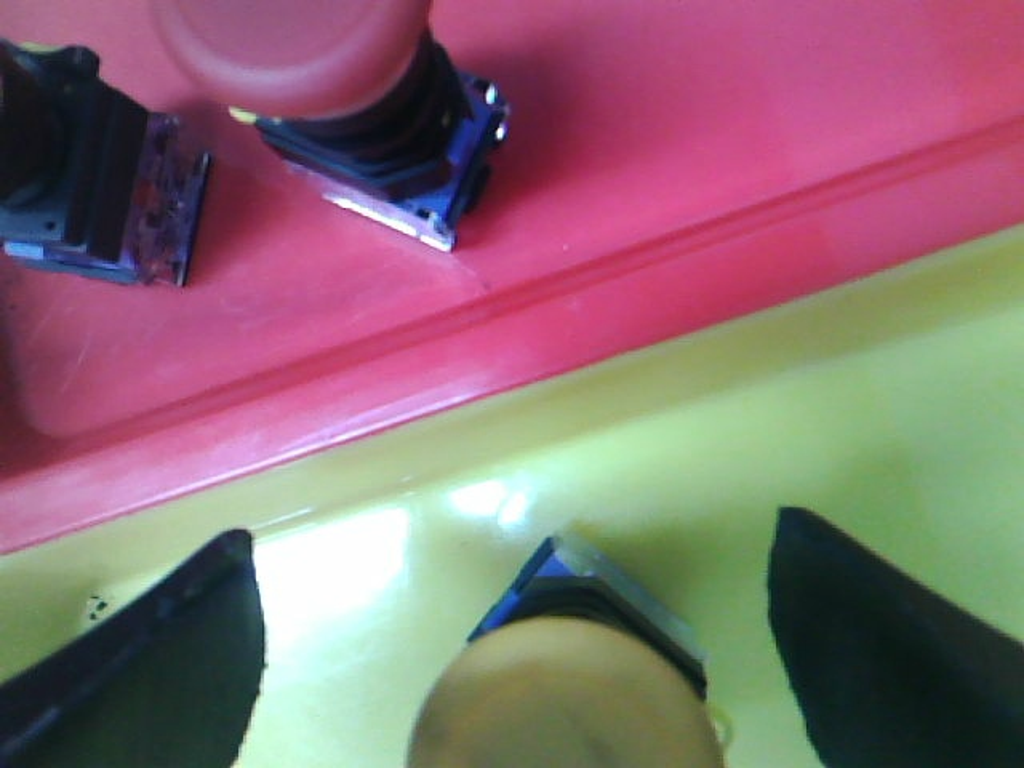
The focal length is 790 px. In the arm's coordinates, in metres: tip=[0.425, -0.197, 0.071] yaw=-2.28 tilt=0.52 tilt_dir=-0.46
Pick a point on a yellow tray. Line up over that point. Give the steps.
Yellow tray: pixel (861, 404)
Spot straight below the gripper: (527, 581)
Offset right in the image ~ 0.063 m
Offset up in the image ~ 0.029 m
Image right, in the arm's axes = (cos(yaw), sin(yaw)) = (cos(-2.28), sin(-2.28)) = (-0.651, -0.759)
Image up, in the arm's axes = (-sin(yaw), cos(yaw)) = (0.759, -0.651)
Move = offset right * image right + offset up * image up = 0.063 * (-0.651, -0.759) + 0.029 * (0.759, -0.651) = (-0.019, -0.067) m
Goal = tip + move = (0.425, -0.197) + (-0.019, -0.067) = (0.406, -0.264) m
Length of the move = sqrt((-0.019)**2 + (-0.067)**2) = 0.070 m
Lined up before moving (within 0.02 m)? 0.070 >= 0.02, so no
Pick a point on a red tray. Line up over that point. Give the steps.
Red tray: pixel (712, 160)
Spot straight below the gripper: (527, 581)
Offset right in the image ~ 0.036 m
Offset up in the image ~ 0.082 m
Image right, in the arm's axes = (cos(yaw), sin(yaw)) = (cos(-2.28), sin(-2.28)) = (-0.651, -0.759)
Image up, in the arm's axes = (-sin(yaw), cos(yaw)) = (0.759, -0.651)
Move = offset right * image right + offset up * image up = 0.036 * (-0.651, -0.759) + 0.082 * (0.759, -0.651) = (0.039, -0.081) m
Goal = tip + move = (0.425, -0.197) + (0.039, -0.081) = (0.464, -0.278) m
Length of the move = sqrt(0.039**2 + (-0.081)**2) = 0.090 m
Lined up before moving (within 0.02 m)? 0.090 >= 0.02, so no
